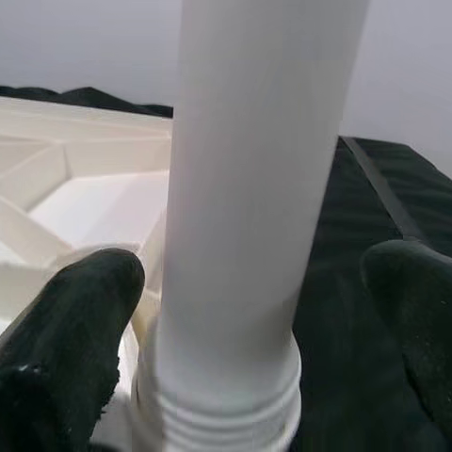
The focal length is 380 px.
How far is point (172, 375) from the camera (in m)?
0.093
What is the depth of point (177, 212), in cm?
8.4
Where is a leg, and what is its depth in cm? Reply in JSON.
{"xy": [246, 189], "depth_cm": 7.4}
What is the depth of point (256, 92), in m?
0.068
